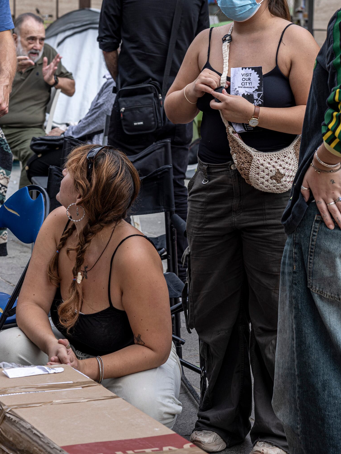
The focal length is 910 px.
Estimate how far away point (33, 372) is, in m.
2.383
